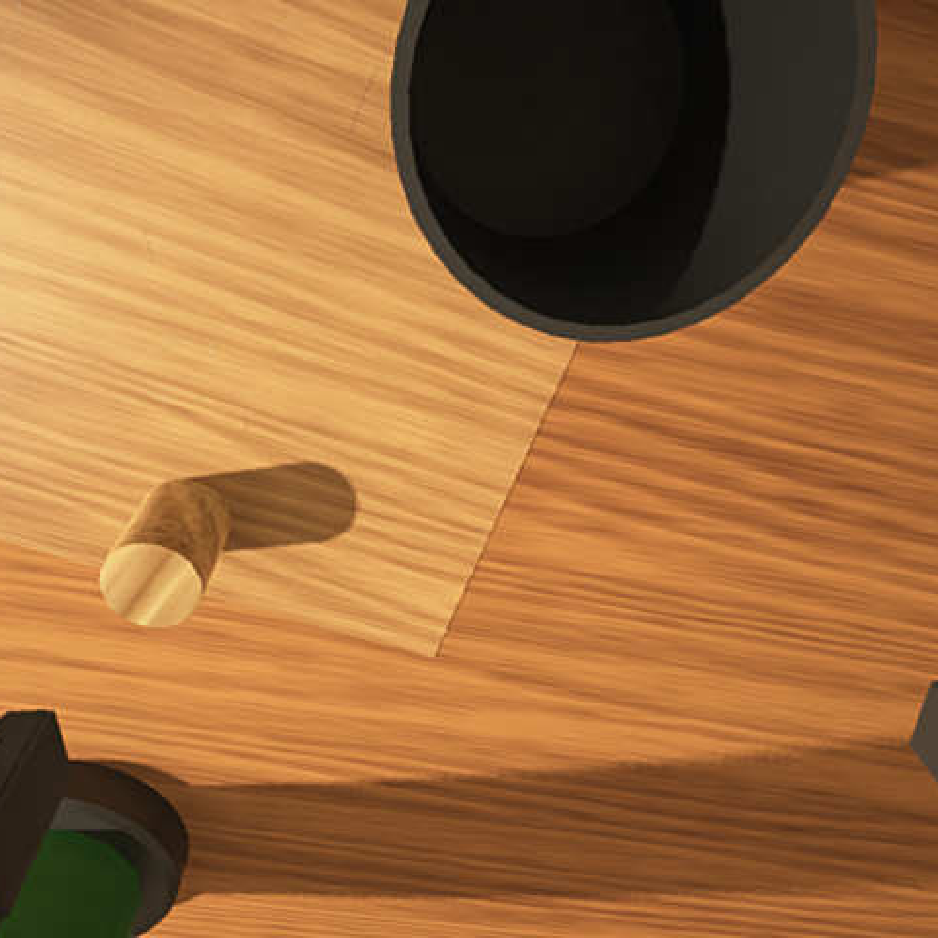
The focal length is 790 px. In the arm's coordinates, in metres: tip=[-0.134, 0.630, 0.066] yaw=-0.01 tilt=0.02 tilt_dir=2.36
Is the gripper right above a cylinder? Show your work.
Cylinder: at (167, 554)
Spot straight below the gripper: (446, 343)
Offset right in the picture ≈ -0.080 m
Offset up in the picture ≈ -0.047 m
Picture right, in the arm's axes = (cos(yaw), sin(yaw)) = (cos(-0.01), sin(-0.01)) = (1.000, -0.010)
Picture up, in the arm's axes = (-sin(yaw), cos(yaw)) = (0.010, 1.000)
Move = offset right · picture right + offset up · picture up = -0.080 · (1.000, -0.010) + (-0.047) · (0.010, 1.000) = (-0.080, -0.046) m
New position = tip + move = (-0.134, 0.630) + (-0.080, -0.046) = (-0.214, 0.584) m
Distance to move = √((-0.080)² + (-0.046)²) = 0.092 m
Lined up (within 0.02 m)? 0.092 ≥ 0.02, so no
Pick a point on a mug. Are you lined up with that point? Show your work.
Mug: at (626, 149)
Spot straight below the gripper: (446, 343)
Offset right in the picture ≈ 0.048 m
Offset up in the picture ≈ 0.053 m
Picture right, in the arm's axes = (cos(yaw), sin(yaw)) = (cos(-0.01), sin(-0.01)) = (1.000, -0.010)
Picture up, in the arm's axes = (-sin(yaw), cos(yaw)) = (0.010, 1.000)
Move = offset right · picture right + offset up · picture up = 0.048 · (1.000, -0.010) + 0.053 · (0.010, 1.000) = (0.049, 0.053) m
New position = tip + move = (-0.134, 0.630) + (0.049, 0.053) = (-0.085, 0.683) m
Distance to move = √(0.049² + 0.053²) = 0.072 m
Lined up (within 0.02 m)? 0.072 ≥ 0.02, so no
